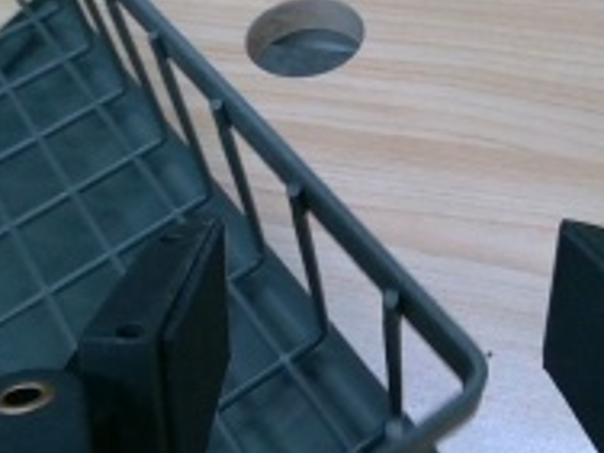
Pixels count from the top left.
Find the depth of the point at (444, 49). [cm] Just the number.
Answer:
27.6
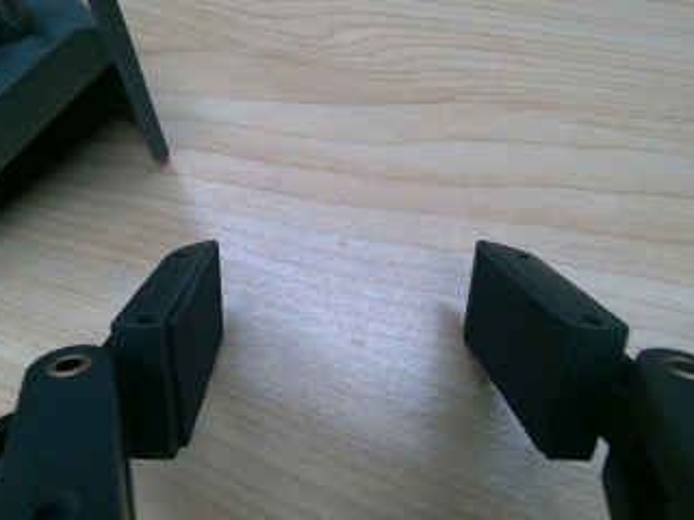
Find the depth of the point at (20, 278). [cm] Just the number.
Answer:
10.6
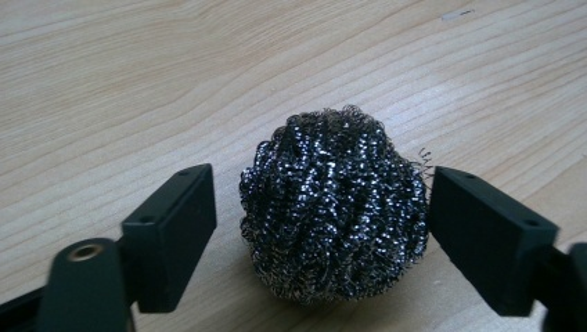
Find the depth of the steel wool ball near (334, 202). [cm] Just the number.
Answer:
7.5
